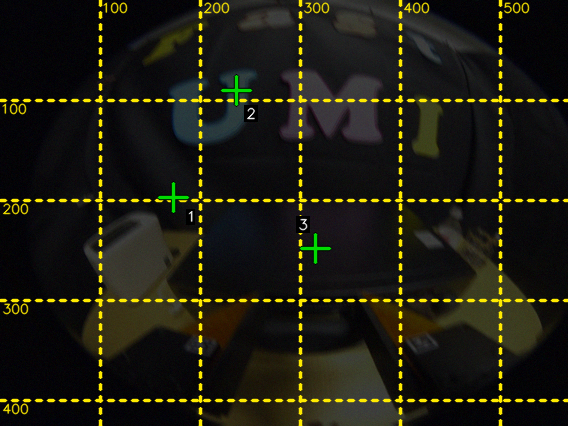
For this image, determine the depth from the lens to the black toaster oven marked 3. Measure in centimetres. About 20.0 centimeters.
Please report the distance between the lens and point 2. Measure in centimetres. Maybe 51.8 centimeters.
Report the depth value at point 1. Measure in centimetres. Close to 65.9 centimeters.
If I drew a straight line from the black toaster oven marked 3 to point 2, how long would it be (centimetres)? Around 64.1 centimeters, point to point.
